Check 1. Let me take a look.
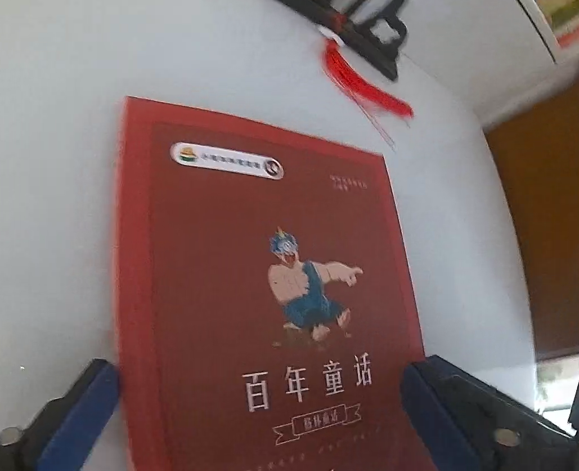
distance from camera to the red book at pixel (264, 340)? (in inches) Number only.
5.7
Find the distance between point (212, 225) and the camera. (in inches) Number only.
6.0
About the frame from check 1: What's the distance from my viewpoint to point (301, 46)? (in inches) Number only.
10.9
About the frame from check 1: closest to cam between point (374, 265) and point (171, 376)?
point (171, 376)
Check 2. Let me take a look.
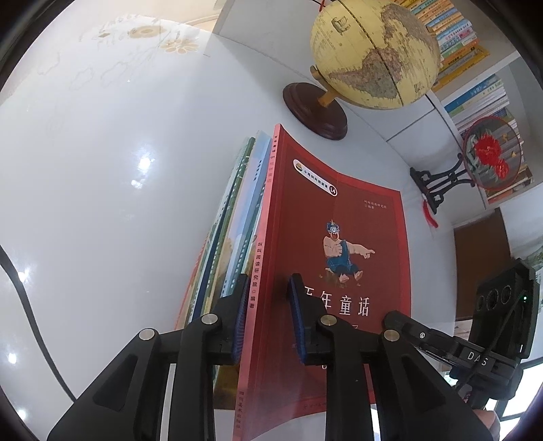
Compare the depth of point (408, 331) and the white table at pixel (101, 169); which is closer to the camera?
point (408, 331)
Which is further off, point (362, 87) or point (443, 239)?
point (443, 239)
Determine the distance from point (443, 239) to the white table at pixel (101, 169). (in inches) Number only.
31.4
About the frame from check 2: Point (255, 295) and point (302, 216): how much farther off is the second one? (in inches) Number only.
2.3
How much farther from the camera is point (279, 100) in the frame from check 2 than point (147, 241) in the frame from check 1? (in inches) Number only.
6.5
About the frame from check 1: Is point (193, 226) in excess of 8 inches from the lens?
no
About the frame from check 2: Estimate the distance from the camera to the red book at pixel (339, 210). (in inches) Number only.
7.2
